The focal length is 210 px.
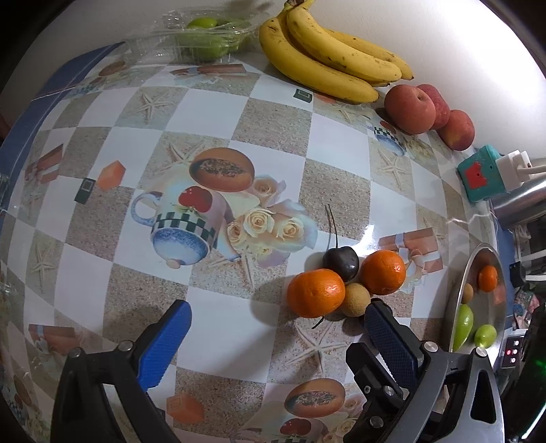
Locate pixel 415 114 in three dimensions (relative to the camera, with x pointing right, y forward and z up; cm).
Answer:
(17.2, 18.3, 15.6)

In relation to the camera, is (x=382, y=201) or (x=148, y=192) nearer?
(x=148, y=192)

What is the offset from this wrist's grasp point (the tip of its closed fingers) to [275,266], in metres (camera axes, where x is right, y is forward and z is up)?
(-0.001, 0.020, 0.015)

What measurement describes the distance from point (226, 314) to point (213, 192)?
0.090 metres

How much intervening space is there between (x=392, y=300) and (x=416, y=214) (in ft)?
0.321

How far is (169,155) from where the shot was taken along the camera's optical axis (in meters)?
0.151

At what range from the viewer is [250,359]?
5.19 inches

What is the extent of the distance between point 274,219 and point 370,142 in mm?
145

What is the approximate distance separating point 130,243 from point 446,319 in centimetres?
31.8

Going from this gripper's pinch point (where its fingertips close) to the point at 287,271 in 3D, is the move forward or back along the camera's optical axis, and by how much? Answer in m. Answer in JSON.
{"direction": "forward", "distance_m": 0.021}

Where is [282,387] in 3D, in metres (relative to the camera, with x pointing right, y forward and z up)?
(0.004, 0.131, -0.112)

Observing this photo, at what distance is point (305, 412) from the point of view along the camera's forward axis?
127mm

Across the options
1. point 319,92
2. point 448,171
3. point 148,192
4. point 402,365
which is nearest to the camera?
point 402,365

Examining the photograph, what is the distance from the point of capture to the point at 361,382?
9.4 cm

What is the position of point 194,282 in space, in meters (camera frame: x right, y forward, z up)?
(-0.057, 0.136, -0.030)

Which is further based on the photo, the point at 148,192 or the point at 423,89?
the point at 423,89

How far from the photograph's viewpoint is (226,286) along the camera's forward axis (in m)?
0.141

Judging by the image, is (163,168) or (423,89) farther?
(423,89)

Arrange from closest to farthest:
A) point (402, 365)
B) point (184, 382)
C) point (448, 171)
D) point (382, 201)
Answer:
point (402, 365) → point (184, 382) → point (382, 201) → point (448, 171)

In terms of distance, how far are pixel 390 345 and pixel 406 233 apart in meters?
0.140

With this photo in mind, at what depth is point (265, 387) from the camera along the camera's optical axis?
12.8 centimetres

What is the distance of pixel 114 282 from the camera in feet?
0.401

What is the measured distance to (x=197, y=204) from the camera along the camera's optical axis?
148mm

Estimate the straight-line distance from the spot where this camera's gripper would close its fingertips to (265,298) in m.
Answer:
0.017

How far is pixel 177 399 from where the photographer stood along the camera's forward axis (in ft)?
0.365

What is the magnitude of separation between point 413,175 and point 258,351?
0.800 ft

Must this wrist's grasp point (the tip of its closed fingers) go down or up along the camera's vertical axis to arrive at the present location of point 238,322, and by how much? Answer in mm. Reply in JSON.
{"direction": "down", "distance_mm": 23}
